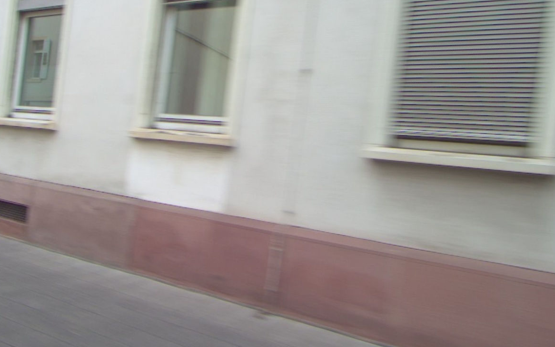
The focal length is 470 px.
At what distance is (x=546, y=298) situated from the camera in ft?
12.5

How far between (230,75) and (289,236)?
97.5 inches

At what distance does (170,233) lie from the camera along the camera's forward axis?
5371mm

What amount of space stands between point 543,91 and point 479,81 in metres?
0.49

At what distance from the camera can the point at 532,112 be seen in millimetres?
4081

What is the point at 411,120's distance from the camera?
4.47m

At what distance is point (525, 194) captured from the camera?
4021 mm

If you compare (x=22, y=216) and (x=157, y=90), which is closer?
(x=157, y=90)

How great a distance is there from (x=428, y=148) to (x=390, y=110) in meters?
0.49

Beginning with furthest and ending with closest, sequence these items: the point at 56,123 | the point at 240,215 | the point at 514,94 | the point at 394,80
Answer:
1. the point at 56,123
2. the point at 240,215
3. the point at 394,80
4. the point at 514,94

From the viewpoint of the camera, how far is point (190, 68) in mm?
8614

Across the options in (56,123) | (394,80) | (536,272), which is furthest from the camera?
(56,123)

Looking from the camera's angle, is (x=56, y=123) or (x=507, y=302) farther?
(x=56, y=123)

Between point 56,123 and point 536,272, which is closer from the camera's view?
point 536,272

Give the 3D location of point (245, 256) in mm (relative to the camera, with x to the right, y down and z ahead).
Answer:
(-340, 845, 4924)

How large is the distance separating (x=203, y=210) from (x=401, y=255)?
2223mm

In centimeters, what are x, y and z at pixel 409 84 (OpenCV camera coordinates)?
(122, -79, 454)

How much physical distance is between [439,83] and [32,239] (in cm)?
562

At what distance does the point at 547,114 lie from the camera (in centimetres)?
402

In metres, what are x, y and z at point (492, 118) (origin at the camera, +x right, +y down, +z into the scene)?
(1.83, -0.45, 4.22)

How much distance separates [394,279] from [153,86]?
3622 millimetres

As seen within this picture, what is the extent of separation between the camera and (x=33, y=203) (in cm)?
645

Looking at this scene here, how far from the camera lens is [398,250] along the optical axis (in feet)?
14.3
